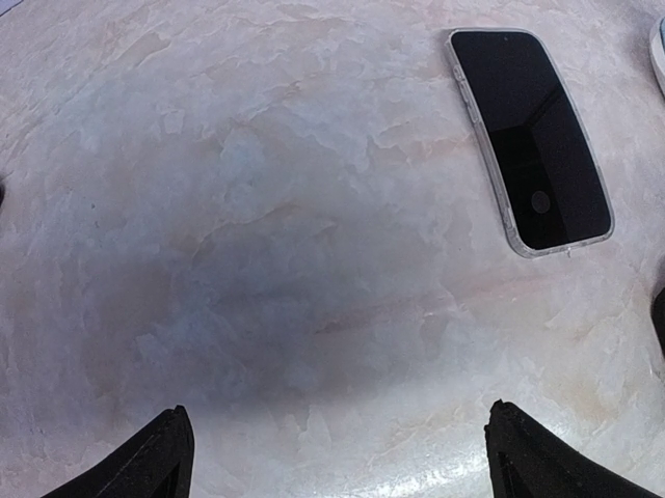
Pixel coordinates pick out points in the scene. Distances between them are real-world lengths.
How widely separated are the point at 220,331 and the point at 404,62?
0.616ft

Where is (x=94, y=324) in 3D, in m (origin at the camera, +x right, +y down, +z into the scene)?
(-0.135, 0.042, 0.174)

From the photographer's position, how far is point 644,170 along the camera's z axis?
19.1 centimetres

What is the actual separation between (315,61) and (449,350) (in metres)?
0.181

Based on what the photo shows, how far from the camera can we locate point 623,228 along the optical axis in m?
0.183

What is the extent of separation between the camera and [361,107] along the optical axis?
197 millimetres

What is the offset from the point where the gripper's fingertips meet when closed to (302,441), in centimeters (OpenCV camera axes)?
(-1.6, 4.4, 7.0)

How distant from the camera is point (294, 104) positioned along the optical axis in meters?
0.198

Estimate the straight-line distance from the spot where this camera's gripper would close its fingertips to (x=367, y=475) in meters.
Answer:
0.092

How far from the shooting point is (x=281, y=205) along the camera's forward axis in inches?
7.33

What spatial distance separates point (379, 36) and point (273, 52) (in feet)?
0.225

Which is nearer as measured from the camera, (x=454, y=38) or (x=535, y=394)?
(x=535, y=394)

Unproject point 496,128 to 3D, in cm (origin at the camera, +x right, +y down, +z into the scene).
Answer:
(9.2, -6.9, 18.6)

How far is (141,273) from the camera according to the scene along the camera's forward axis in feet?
0.590

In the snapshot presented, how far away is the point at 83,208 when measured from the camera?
0.187 meters

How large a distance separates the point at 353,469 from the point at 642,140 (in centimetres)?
29.3

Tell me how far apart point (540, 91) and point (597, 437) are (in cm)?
21.5

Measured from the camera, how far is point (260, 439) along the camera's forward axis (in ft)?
0.538

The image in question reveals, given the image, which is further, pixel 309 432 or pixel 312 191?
pixel 312 191

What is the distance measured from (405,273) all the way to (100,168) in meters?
0.191

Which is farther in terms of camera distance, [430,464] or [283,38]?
[283,38]

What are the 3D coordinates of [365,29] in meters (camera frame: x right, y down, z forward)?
(0.021, -0.144, 0.209)

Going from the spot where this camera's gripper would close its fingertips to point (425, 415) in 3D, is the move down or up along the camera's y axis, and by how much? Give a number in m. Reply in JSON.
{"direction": "down", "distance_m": 0.031}

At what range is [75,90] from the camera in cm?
20.5

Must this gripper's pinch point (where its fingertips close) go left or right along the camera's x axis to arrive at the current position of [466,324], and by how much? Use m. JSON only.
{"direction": "right", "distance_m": 0.065}
